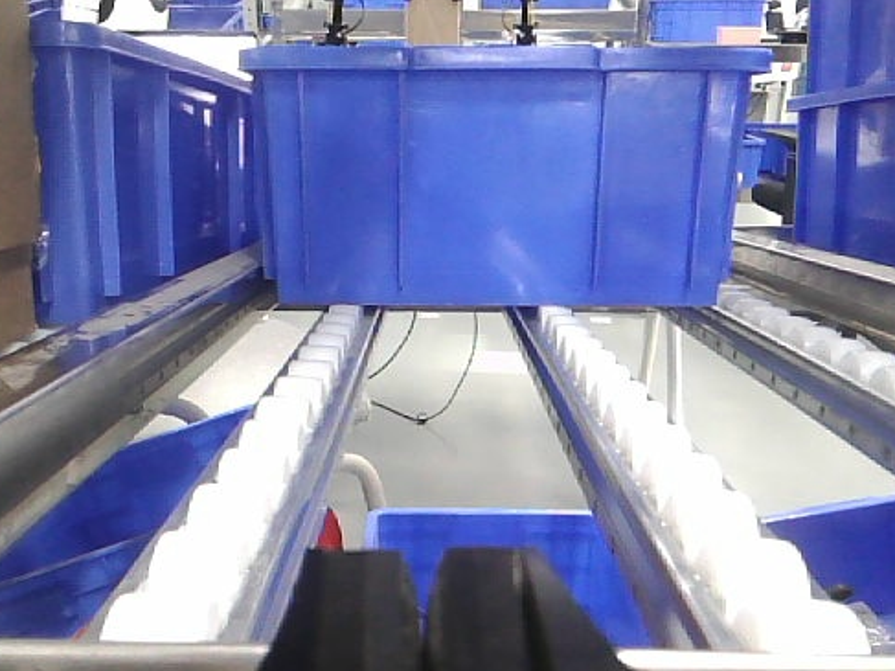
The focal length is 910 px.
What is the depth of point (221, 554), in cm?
27.1
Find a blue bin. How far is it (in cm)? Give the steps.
Position in the image: (432, 173)
Edge pixels: (261, 175), (734, 175)
Apparent size = 734 − 261 = 473 px
Real size ≈ 33.2 cm
Depth = focal length × real size / apparent size = 910 × 33.2 / 473 = 63.9 cm
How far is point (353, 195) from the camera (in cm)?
63.5
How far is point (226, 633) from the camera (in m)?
0.243
